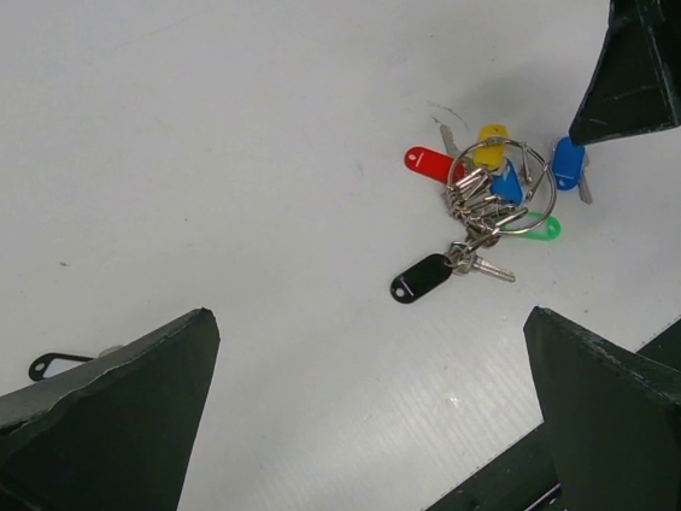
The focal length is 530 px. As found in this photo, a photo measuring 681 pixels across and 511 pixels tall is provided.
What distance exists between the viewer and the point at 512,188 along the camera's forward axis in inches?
15.42

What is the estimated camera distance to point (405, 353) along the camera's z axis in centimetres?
35.2

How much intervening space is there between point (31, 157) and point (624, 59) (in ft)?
1.406

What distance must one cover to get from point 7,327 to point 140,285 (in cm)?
9.1

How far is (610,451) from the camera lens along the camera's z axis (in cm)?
9.3

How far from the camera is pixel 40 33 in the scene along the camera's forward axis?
18.96 inches

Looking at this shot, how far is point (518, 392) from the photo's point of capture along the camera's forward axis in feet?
1.110

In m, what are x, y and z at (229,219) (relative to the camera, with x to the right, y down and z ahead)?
(-0.082, -0.027, 0.398)

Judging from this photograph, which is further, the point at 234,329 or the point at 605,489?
the point at 234,329

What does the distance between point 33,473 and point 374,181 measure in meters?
0.352

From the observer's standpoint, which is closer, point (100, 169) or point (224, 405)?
point (224, 405)

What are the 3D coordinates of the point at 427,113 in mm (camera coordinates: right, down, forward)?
(73, -118, 431)

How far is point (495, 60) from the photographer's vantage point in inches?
17.77

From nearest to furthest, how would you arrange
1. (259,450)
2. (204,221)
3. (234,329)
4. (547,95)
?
(259,450) < (234,329) < (204,221) < (547,95)

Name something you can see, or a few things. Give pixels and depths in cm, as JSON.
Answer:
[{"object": "black key", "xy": [421, 277], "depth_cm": 37.0}, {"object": "blue key", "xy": [568, 162], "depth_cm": 39.9}]

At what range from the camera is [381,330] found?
359mm

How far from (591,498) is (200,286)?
31.4 cm

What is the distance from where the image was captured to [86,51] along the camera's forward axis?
471mm
